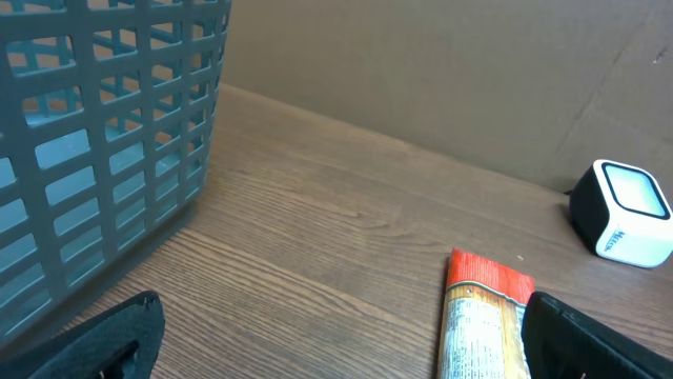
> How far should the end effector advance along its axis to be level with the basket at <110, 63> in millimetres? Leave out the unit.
112
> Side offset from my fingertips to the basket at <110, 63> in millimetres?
left by 115
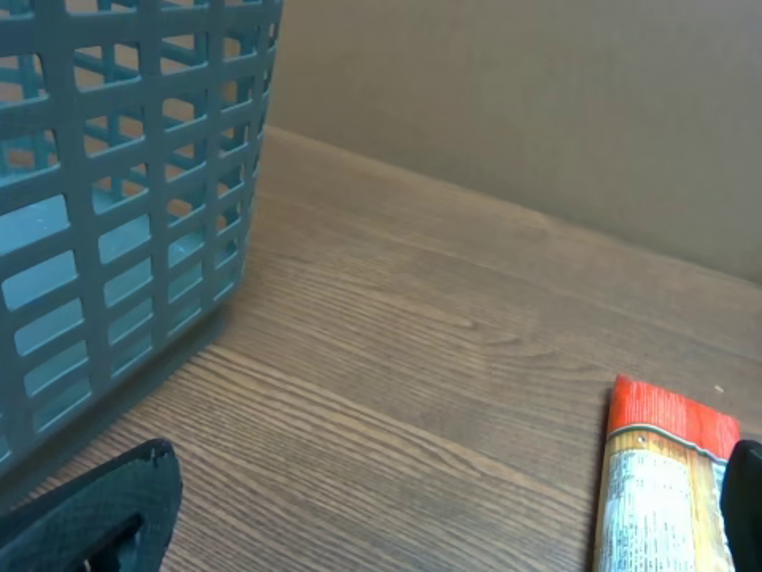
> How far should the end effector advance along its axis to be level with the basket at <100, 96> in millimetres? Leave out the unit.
112
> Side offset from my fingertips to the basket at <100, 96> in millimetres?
left by 115
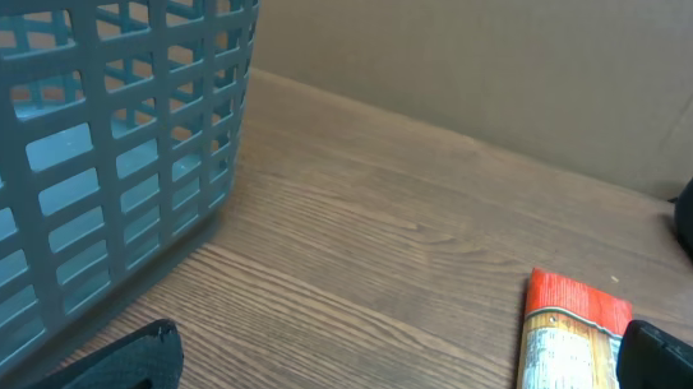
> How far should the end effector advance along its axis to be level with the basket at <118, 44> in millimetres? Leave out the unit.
112
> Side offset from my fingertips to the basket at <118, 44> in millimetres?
left by 115
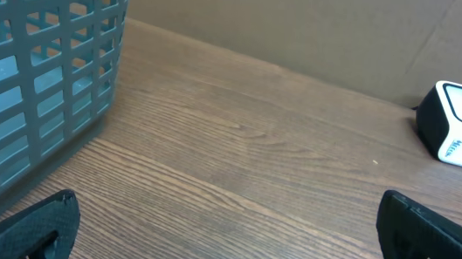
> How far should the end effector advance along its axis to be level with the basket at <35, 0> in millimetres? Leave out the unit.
112
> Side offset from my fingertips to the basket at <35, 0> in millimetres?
left by 115
